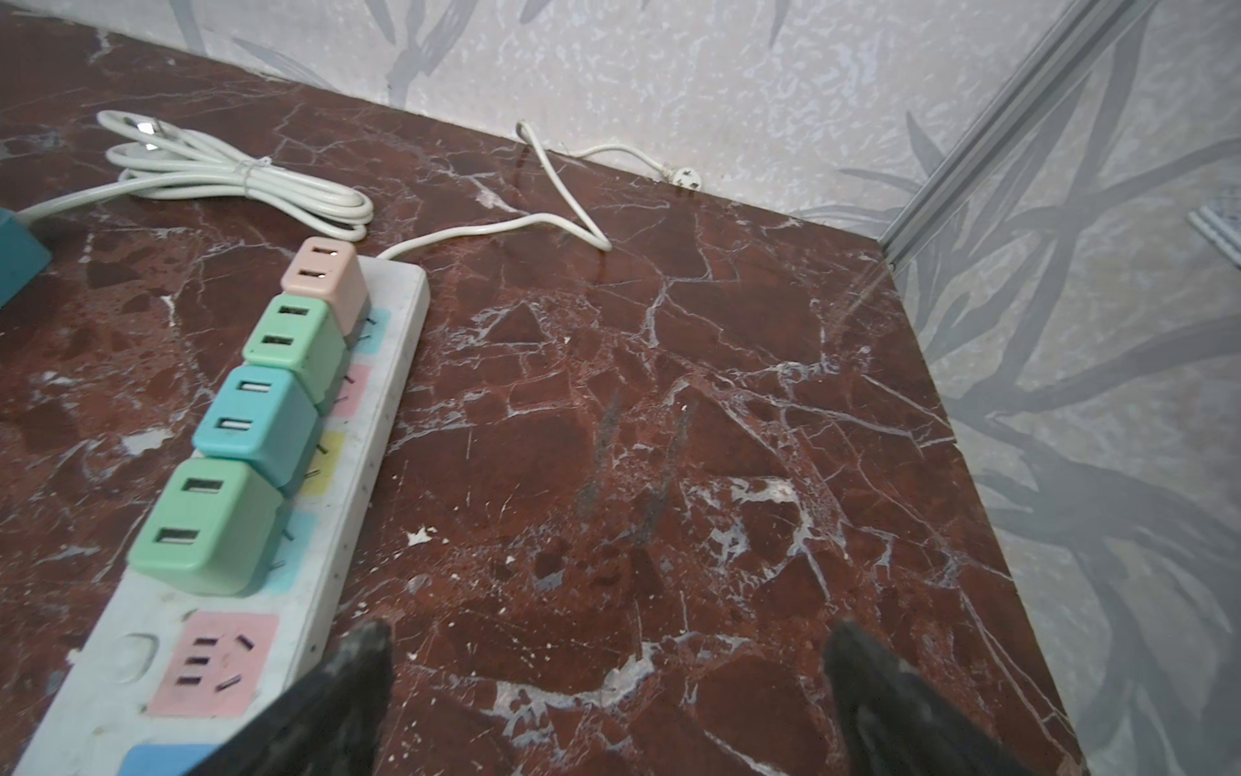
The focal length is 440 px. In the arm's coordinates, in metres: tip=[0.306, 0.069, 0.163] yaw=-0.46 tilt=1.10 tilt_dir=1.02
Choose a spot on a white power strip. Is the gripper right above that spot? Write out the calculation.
White power strip: pixel (375, 416)
Spot straight below the gripper: (543, 692)
Offset right in the picture ~ -0.104 m
Offset up in the picture ~ 0.119 m
Picture right, in the arm's axes = (cos(yaw), sin(yaw)) = (cos(-0.46), sin(-0.46)) = (0.896, -0.444)
Picture up, in the arm's axes = (-sin(yaw), cos(yaw)) = (0.444, 0.896)
Move = offset right * picture right + offset up * picture up = -0.104 * (0.896, -0.444) + 0.119 * (0.444, 0.896) = (-0.040, 0.153) m
Goal = tip + move = (0.306, 0.069) + (-0.040, 0.153) = (0.266, 0.222) m
Length of the move = sqrt((-0.040)**2 + 0.153**2) = 0.158 m
Lined up (within 0.02 m)? 0.158 >= 0.02, so no
